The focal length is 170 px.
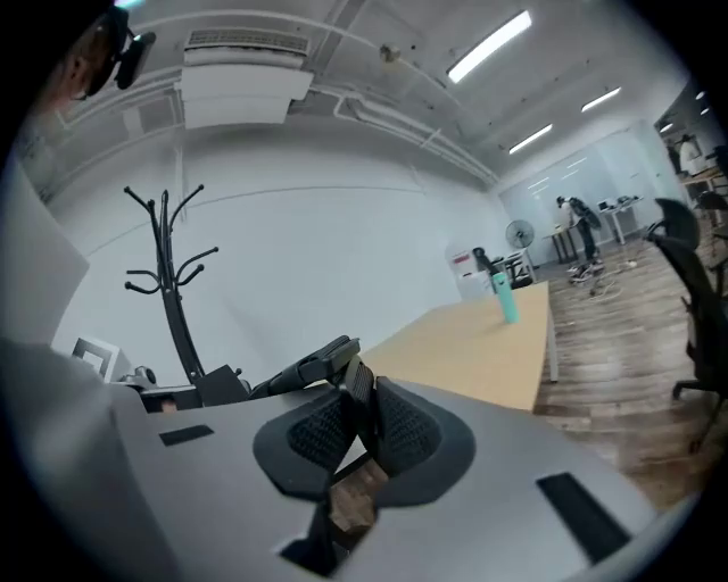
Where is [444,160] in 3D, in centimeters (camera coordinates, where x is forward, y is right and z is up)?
(351.3, 195.4, 332.6)

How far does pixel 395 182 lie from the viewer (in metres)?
2.074

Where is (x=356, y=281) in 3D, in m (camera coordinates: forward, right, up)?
(1.380, -0.081, 0.089)

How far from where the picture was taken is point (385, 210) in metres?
1.799

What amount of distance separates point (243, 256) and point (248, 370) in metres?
0.708

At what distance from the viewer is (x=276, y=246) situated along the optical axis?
3.624 ft

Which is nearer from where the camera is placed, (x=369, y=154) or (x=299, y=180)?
(x=299, y=180)

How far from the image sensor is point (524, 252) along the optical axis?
2616mm

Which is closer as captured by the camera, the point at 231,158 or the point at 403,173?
the point at 231,158

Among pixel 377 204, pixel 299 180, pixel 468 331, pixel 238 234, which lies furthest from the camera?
pixel 377 204

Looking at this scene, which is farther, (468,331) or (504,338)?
(468,331)

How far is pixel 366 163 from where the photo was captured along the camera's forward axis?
1.880 m

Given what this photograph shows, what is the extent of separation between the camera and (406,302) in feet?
5.285

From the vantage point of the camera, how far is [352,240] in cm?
145.7

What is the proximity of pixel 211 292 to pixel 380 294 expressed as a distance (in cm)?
122.9

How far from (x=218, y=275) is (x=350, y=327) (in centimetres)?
95.1

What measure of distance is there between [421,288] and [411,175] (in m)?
1.899

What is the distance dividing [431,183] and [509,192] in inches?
159.28

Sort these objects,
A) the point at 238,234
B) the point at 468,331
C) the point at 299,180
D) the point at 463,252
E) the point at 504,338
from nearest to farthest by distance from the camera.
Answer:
the point at 504,338
the point at 468,331
the point at 238,234
the point at 299,180
the point at 463,252

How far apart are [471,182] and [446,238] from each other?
3.726m

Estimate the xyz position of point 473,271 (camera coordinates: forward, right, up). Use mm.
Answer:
(2042, 1403, 280)

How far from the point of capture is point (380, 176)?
1942 mm

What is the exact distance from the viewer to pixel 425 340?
101.4 centimetres
